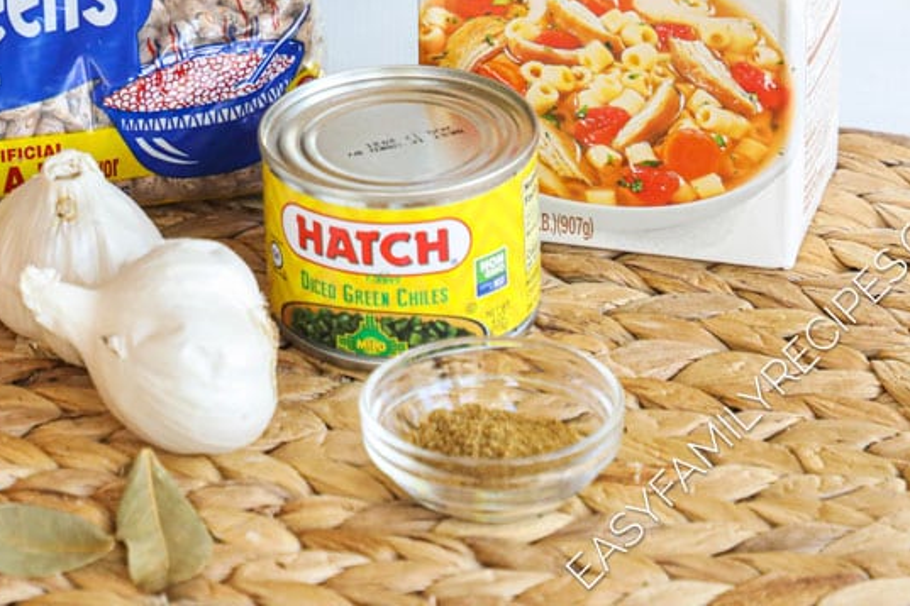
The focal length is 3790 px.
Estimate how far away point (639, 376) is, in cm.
90.2
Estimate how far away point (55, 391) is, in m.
0.91
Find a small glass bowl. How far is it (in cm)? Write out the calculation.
Pixel: (495, 390)
Edges: (361, 424), (622, 420)
Size in pixels = sqrt((622 - 361)^2 + (424 - 420)^2) = 261 px
True size: about 6.1 cm
Distance from the camera = focal length * true size / size in pixels = 3790 * 6.1 / 261 = 88.6 cm
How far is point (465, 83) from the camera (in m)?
0.93
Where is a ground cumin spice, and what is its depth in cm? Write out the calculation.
Pixel: (487, 432)
Edges: (404, 429), (577, 435)
Size in pixels = sqrt((577 - 404)^2 + (435 - 429)^2) = 173 px
True size: about 4.0 cm
Distance from the camera = focal length * true size / size in pixels = 3790 * 4.0 / 173 = 87.6 cm
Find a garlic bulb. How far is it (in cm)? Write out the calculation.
Pixel: (172, 344)
Edges: (33, 268), (273, 408)
Size in pixels = sqrt((273 - 33)^2 + (408 - 268)^2) = 278 px
True size: about 6.5 cm
Distance from the camera = focal length * true size / size in pixels = 3790 * 6.5 / 278 = 88.6 cm
